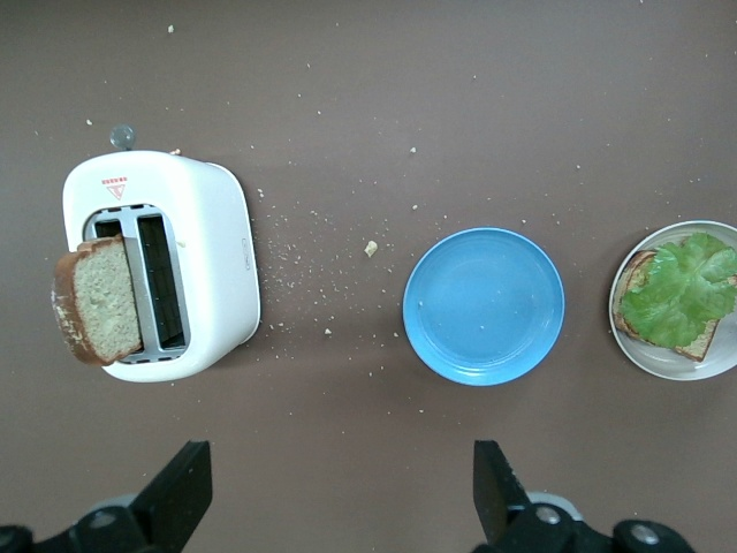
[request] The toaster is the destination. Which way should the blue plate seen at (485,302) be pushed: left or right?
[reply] left
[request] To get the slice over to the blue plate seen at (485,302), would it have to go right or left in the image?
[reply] right
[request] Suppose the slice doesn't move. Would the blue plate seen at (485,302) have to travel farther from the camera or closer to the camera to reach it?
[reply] closer
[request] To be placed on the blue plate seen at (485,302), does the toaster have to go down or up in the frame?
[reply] down
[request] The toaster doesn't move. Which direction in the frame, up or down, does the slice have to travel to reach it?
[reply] up
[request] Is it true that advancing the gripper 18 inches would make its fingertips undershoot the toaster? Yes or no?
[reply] no
